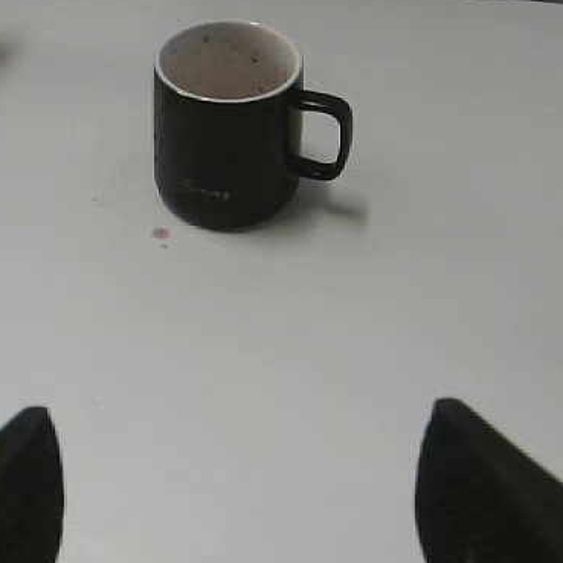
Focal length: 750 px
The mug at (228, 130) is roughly 11 cm across.
